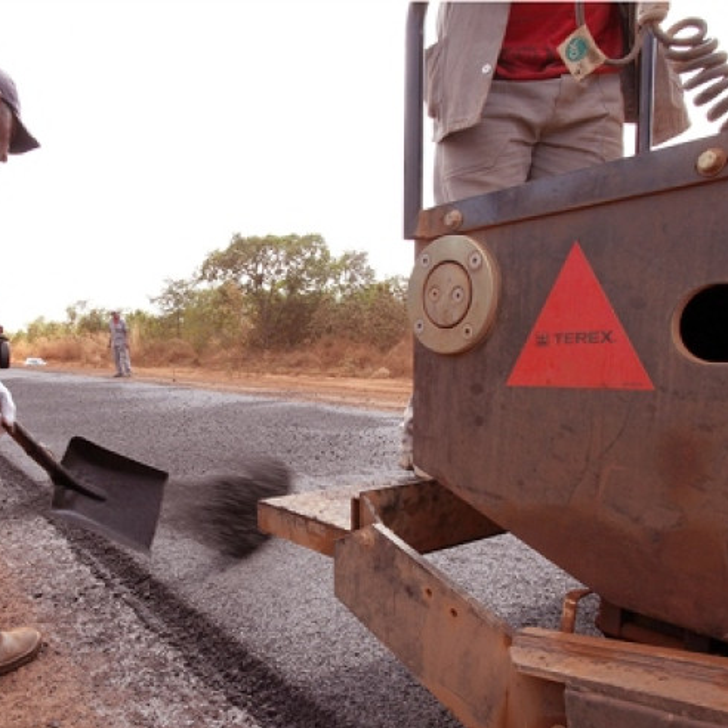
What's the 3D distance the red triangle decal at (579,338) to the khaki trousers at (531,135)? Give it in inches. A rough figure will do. The distance is about 38 inches.
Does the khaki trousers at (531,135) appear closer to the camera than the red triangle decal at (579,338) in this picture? no
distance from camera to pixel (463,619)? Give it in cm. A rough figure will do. Maybe 104 centimetres.
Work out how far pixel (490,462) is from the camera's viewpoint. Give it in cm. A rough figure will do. Roughly 111 centimetres.
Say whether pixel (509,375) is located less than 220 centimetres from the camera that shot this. yes
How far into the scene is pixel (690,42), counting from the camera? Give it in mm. 1337 millimetres, roughly.
